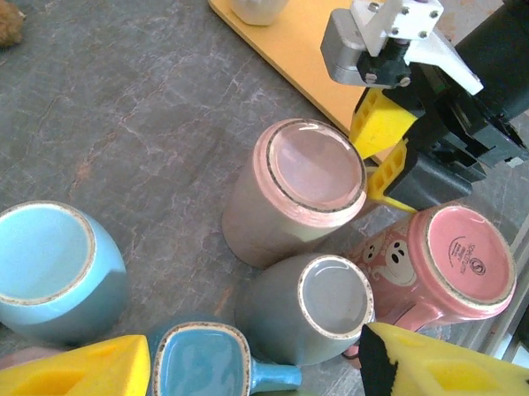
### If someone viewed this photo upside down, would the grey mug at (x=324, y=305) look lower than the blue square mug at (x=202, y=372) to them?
yes

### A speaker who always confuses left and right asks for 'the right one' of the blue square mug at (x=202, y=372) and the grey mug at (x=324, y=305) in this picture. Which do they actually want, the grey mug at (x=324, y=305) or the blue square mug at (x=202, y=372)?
the blue square mug

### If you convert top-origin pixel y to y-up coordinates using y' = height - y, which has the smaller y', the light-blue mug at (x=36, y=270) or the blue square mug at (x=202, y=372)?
the blue square mug

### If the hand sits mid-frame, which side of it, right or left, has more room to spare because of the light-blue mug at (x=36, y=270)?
right

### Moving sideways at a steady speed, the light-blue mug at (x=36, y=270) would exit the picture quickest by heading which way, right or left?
left

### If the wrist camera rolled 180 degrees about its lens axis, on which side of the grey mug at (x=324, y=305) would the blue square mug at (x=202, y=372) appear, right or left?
right

